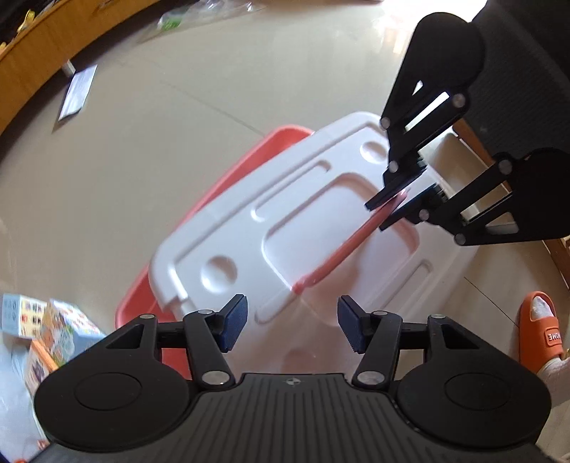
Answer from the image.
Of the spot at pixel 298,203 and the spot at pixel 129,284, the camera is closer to the spot at pixel 298,203.
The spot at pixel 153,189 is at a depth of 418 mm.
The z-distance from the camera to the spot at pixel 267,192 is 180 mm.
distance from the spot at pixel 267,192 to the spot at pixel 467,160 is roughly 466 mm
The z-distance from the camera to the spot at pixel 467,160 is 433 mm.
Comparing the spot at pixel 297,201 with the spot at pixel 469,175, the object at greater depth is the spot at pixel 469,175.
